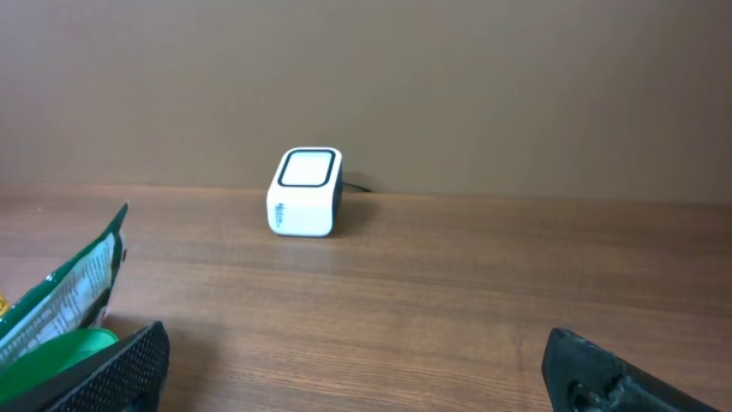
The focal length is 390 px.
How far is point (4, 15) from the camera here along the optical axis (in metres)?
0.616

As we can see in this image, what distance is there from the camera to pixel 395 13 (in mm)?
525

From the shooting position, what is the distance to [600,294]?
1.307ft

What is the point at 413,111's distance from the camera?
22.89 inches

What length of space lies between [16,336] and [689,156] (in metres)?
0.745

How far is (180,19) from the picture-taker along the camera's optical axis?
0.575 meters

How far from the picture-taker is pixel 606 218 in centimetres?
54.3

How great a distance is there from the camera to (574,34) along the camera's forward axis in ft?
1.647

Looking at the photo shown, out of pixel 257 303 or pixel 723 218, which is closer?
pixel 257 303

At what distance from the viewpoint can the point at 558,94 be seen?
53.8 centimetres

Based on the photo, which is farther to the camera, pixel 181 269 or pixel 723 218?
pixel 723 218

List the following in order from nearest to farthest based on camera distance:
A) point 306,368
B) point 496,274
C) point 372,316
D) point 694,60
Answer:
point 306,368 → point 372,316 → point 496,274 → point 694,60

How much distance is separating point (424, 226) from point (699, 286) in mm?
300

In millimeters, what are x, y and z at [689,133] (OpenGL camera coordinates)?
(439, 98, -534)

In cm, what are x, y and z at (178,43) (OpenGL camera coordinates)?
(-29.3, 25.2, -59.3)

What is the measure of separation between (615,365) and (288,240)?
0.470 m

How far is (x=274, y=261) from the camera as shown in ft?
1.565

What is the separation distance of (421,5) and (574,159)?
0.310 meters

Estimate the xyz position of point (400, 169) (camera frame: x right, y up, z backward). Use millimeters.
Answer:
(54, 58, -627)

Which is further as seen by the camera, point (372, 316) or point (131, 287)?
point (131, 287)

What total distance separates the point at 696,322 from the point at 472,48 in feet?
1.294

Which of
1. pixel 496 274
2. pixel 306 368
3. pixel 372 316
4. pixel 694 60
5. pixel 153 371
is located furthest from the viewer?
pixel 694 60

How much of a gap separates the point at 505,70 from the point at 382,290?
13.64 inches
